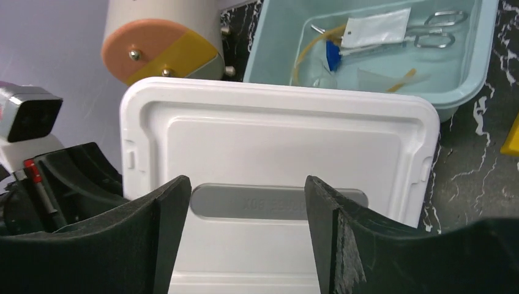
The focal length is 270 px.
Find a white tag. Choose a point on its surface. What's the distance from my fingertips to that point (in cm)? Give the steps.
Where the fingertips would meet: pixel (245, 181), depth ≈ 14.9 cm
White tag: pixel (376, 27), depth ≈ 42.4 cm
Ahead = object depth - fingertip depth = 42.4 - 14.9 = 27.5 cm
Right of the fingertips ≈ 19.5 cm
Down from the fingertips ≈ -21.4 cm
Distance = sqrt(ahead^2 + right^2 + down^2) = sqrt(27.5^2 + 19.5^2 + (-21.4)^2) = 39.9 cm
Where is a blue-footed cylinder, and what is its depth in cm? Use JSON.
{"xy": [331, 58], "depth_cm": 45.3}
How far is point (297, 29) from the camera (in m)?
0.480
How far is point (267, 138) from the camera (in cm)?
22.9
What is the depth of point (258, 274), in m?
0.261
